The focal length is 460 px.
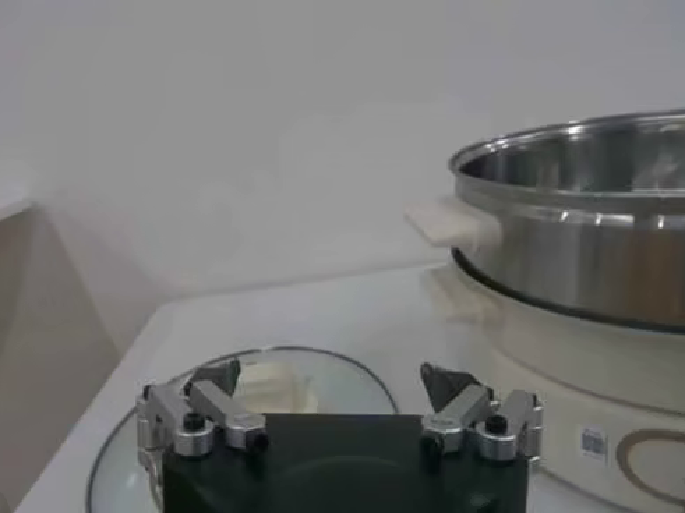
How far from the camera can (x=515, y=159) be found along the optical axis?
17.07 inches

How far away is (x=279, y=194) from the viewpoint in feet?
2.275

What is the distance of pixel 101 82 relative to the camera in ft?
2.065

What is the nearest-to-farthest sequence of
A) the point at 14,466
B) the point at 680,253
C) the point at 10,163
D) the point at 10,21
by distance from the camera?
the point at 680,253
the point at 10,21
the point at 10,163
the point at 14,466

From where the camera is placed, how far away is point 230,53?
62.5 centimetres

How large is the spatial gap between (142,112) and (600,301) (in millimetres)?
622

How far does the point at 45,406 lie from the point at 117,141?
1.672ft

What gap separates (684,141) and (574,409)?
0.916ft

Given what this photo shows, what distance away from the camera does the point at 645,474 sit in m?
0.288

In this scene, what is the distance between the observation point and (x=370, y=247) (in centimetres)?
72.7

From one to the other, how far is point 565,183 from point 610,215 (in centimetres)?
21.5

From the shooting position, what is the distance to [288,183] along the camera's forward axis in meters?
0.688

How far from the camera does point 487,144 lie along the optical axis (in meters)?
0.431

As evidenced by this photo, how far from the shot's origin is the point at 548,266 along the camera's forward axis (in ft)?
0.914

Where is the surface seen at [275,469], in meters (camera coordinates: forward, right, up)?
(0.133, -0.020, -0.062)

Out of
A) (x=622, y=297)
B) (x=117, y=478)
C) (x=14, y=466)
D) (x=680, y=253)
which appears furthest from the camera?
(x=14, y=466)

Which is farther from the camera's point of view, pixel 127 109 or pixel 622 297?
pixel 127 109

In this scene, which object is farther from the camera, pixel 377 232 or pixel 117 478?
pixel 377 232

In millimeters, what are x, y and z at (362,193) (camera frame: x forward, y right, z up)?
(697, 28, 96)

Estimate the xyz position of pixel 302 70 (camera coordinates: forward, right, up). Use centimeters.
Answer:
(63.6, -5.7, 25.9)

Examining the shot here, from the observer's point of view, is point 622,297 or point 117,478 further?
point 117,478

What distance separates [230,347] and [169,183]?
0.905 ft

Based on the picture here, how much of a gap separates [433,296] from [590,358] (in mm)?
116
